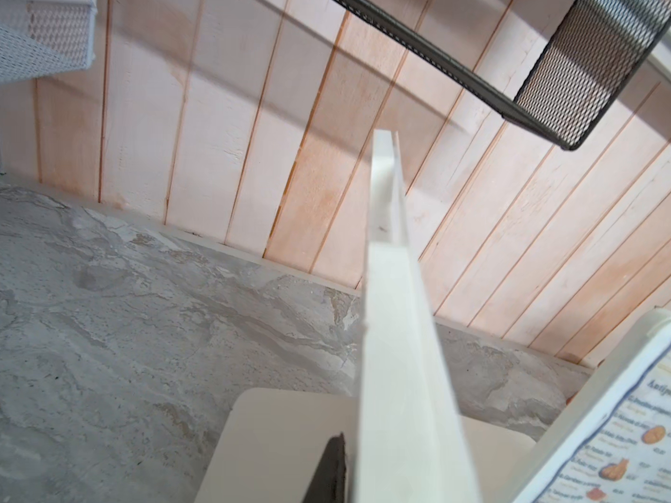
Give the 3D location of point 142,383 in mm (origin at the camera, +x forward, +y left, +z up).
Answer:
(238, 135, -88)

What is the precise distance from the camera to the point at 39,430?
19.9 cm

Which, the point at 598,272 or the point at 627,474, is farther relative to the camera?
the point at 598,272

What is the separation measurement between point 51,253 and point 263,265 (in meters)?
0.178

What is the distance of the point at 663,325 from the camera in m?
0.140

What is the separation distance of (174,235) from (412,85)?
0.946 ft

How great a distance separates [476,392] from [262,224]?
31.7cm

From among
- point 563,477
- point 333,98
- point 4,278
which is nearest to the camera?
point 563,477

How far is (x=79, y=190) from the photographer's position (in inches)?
14.09

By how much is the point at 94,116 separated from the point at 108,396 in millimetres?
245

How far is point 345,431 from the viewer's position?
9.76 inches

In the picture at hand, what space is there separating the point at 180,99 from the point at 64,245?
0.520 feet

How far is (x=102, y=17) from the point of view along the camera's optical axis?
30.1cm

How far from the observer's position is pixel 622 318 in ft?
1.702

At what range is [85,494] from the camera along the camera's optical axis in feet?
0.602

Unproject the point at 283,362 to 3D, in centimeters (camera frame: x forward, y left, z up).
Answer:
(29.6, 4.6, -9.6)

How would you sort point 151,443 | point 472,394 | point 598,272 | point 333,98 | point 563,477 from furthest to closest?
1. point 598,272
2. point 472,394
3. point 333,98
4. point 151,443
5. point 563,477

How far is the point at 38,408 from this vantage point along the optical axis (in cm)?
20.6

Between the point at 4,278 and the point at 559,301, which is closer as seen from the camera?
the point at 4,278

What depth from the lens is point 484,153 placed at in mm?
358

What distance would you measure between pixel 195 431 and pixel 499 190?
0.387 metres

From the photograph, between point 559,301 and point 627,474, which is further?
point 559,301

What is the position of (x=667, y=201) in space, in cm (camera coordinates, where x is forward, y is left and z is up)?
(41.0, -47.4, 6.8)
